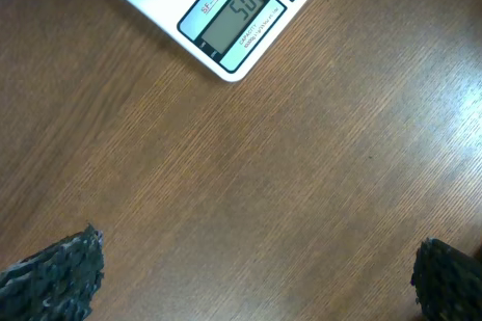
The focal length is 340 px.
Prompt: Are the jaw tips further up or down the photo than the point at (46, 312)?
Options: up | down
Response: up

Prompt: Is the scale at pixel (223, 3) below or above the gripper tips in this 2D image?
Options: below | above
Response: above

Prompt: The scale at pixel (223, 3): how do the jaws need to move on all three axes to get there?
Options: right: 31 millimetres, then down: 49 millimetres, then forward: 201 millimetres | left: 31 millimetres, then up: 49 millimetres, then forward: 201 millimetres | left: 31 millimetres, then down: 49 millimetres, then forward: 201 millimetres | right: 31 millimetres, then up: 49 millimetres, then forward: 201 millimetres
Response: left: 31 millimetres, then up: 49 millimetres, then forward: 201 millimetres

